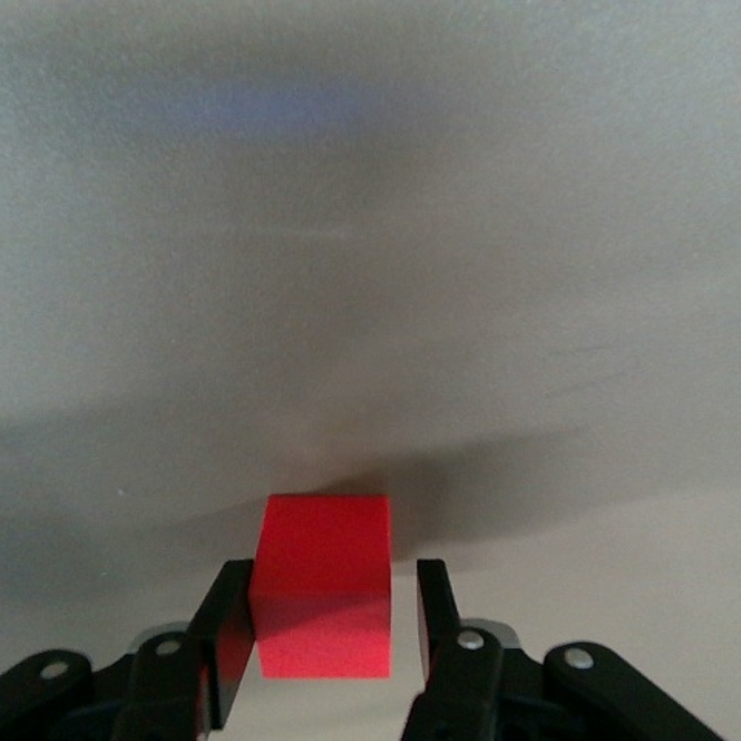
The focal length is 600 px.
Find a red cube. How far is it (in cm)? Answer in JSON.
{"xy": [320, 582], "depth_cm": 14.6}
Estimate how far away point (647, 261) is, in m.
0.14
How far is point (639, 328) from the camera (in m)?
0.14
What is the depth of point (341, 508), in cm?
16.6
